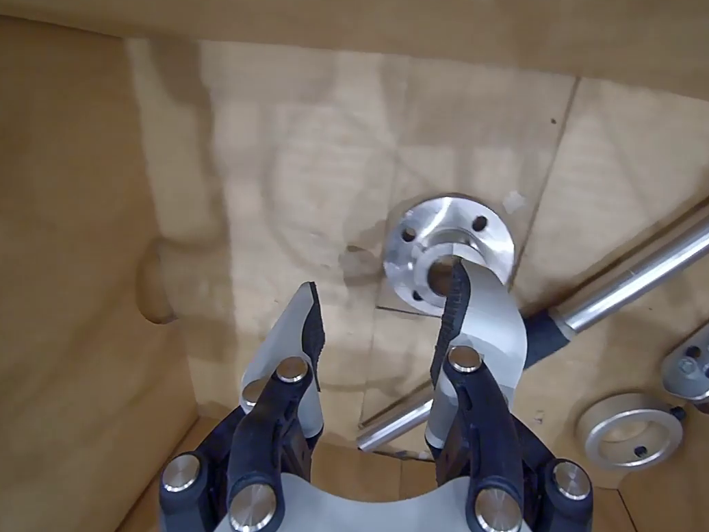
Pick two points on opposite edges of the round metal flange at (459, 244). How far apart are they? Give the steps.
True size ≈ 5.9 cm
Opposite edges: (387, 278), (505, 224)
Size in the image = √((505 − 387)² + (278 − 224)²) = 130 px
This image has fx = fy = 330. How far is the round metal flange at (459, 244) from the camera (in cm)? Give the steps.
Depth = focal length × true size ÷ size in the image = 330 × 5.9 ÷ 130 = 15.0 cm
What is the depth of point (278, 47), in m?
0.12
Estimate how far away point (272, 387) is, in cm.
8.0
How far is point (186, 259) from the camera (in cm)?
17.0
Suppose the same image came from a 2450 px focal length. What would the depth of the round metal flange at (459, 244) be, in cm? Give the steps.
Depth = focal length × true size ÷ size in the image = 2450 × 5.9 ÷ 130 = 111.2 cm
